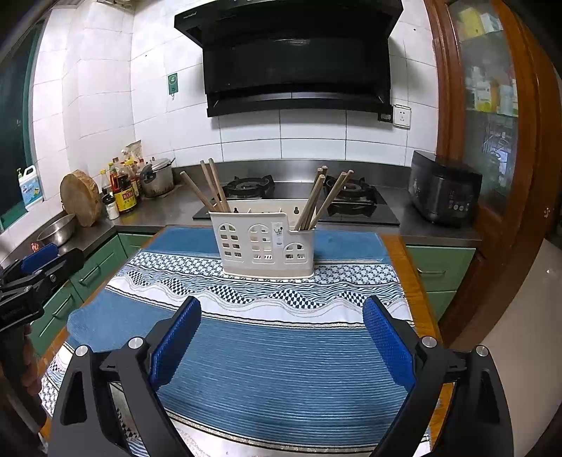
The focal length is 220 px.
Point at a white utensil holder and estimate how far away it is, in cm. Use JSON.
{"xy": [258, 242], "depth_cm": 39.3}
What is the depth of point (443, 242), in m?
0.58
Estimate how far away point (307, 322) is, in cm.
33.1
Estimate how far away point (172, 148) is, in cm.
111.3
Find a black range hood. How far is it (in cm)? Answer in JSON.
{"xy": [272, 54], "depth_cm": 71.4}
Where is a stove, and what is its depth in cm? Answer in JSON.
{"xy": [358, 204], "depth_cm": 79.3}
